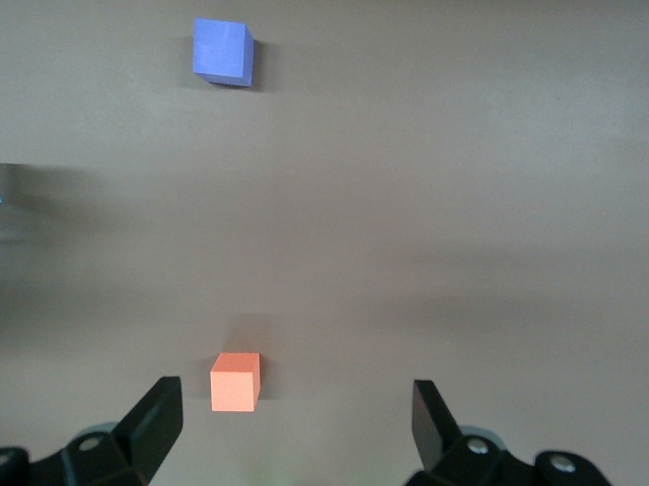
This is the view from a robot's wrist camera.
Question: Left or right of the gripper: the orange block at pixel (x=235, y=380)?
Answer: left

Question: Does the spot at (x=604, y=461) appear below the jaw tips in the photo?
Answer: yes

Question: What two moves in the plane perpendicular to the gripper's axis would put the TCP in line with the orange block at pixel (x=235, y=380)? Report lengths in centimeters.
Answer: 11.5 cm to the left, then 17.7 cm down

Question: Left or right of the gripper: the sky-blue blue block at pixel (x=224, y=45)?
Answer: left

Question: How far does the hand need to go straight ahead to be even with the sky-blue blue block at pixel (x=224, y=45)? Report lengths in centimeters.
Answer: 33.0 cm

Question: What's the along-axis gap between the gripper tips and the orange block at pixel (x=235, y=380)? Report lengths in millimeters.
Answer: 373 mm

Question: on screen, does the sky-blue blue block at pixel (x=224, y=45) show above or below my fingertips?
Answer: above

